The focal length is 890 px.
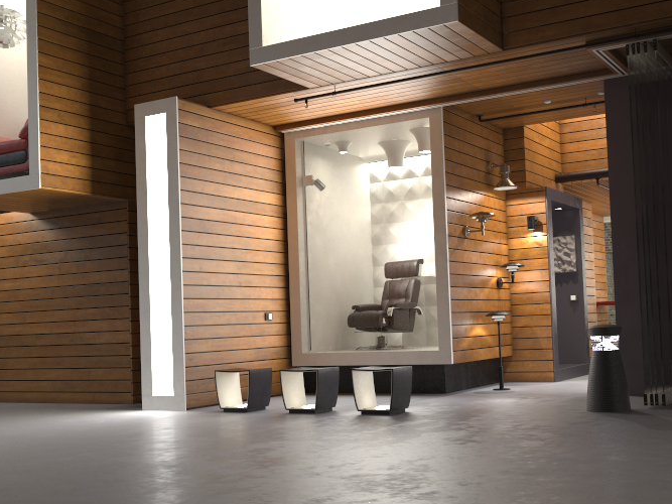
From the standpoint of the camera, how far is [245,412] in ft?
27.0

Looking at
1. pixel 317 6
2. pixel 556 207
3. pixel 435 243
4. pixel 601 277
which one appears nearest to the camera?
pixel 317 6

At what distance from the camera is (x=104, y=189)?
966 cm

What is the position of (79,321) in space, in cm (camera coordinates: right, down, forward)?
(-290, 79, 1030)

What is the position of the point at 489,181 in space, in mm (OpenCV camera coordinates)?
(1781, -814, 10316)

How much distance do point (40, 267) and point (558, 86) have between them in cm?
622

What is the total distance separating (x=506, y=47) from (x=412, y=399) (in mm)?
3503

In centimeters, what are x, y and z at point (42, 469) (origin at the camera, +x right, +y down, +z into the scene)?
(-171, 127, 529)

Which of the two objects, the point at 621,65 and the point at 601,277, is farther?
the point at 601,277

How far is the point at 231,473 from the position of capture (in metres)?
4.81

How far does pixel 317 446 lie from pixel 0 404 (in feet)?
20.2

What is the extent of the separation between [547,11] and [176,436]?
455cm

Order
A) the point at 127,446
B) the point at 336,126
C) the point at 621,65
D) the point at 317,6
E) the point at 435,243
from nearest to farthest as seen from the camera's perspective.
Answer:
the point at 127,446
the point at 621,65
the point at 317,6
the point at 435,243
the point at 336,126

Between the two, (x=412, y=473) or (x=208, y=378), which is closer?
(x=412, y=473)

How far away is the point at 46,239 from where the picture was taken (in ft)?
34.8

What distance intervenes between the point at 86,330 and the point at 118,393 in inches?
33.6

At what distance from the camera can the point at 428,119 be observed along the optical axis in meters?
9.52

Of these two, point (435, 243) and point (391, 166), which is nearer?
point (435, 243)

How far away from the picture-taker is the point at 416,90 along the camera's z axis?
887 cm

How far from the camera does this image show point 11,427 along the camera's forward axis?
7806mm

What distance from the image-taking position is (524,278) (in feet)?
34.6

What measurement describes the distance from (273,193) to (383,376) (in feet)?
7.96

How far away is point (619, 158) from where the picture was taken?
27.7ft
